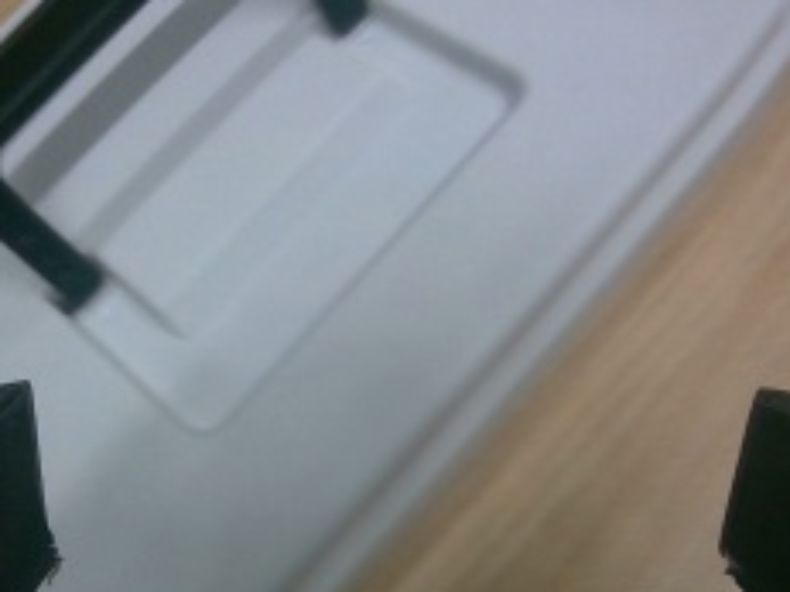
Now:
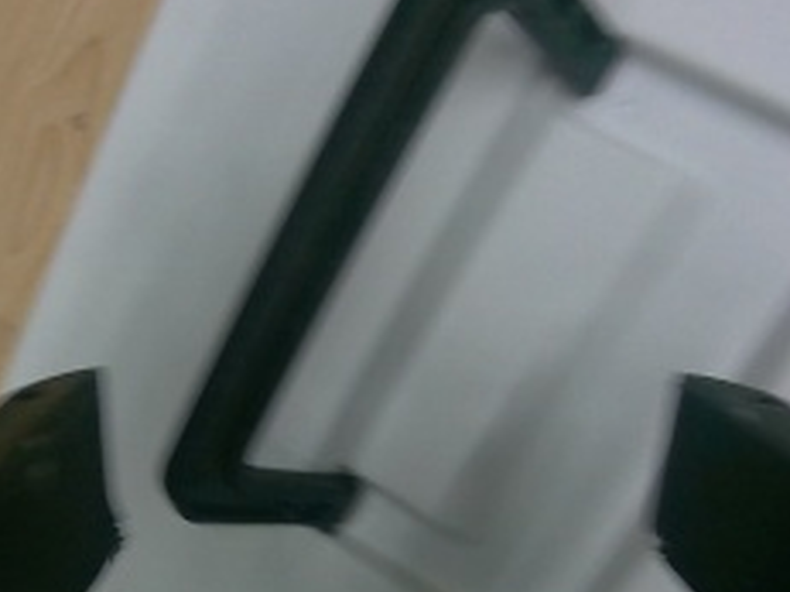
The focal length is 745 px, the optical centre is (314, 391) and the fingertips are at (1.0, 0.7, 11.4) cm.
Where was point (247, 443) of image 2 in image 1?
[2, 147]
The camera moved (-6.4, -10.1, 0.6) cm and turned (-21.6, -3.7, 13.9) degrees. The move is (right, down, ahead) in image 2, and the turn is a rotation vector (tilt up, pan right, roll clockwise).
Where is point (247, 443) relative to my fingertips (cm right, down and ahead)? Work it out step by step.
Match in image 1: (2, 147)
Lens distortion: small
Without the rotation = (2, 147) rotated by (21.6, 3.7, -13.9) degrees = (-94, -108)
Disparity in y = -108 − 443 = -551 px
Pixels from centre = -108 − 391 = -499 px
Depth = (focal length × move down − pixels from centre × move ahead) / disparity = (745 × (-10.1) − (-499) × 0.6) / (-551) = (-7524.5 − (-299.4)) / (-551) = -7225.1 / (-551) = 13.1 cm
Right of the camera = (x − centre x) × depth / focal length = (247 − 314) × 13.1 / 745 = -1.2 cm
Down from the camera = (y − centre y) × depth / focal length = (443 − 391) × 13.1 / 745 = 0.9 cm
From the fingertips = (right, down, depth) − fingertips = (-1.2, 0.9, 13.1) − (1.0, 0.7, 11.4) = (-2.2, 0.2, 1.7) cm
Between the fingers? no
